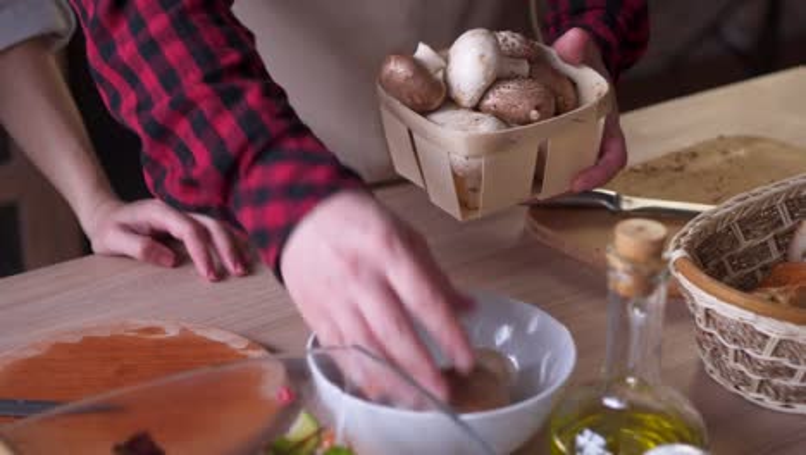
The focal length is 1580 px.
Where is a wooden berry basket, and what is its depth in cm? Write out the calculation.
Location: (500, 150)
Edge pixels: (395, 168), (601, 131)
Apparent span = sqrt((601 - 395)^2 + (168 - 131)^2) = 209 px
Physical span ≈ 16.3 cm
Depth = focal length * physical span / apparent span = 1580 * 16.3 / 209 = 123.2 cm
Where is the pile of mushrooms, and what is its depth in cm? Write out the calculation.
Location: (479, 83)
Edge pixels: (379, 78), (576, 88)
Apparent span = sqrt((576 - 379)^2 + (88 - 78)^2) = 197 px
Physical span ≈ 15.3 cm
Depth = focal length * physical span / apparent span = 1580 * 15.3 / 197 = 122.7 cm
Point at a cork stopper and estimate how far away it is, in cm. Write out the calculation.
Location: (636, 255)
Edge pixels: (627, 297), (644, 219)
Apparent span = sqrt((644 - 627)^2 + (297 - 219)^2) = 80 px
Physical span ≈ 4.7 cm
Depth = focal length * physical span / apparent span = 1580 * 4.7 / 80 = 92.8 cm
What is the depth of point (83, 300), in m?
1.257
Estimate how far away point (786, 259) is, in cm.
120.8
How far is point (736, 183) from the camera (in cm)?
141.4
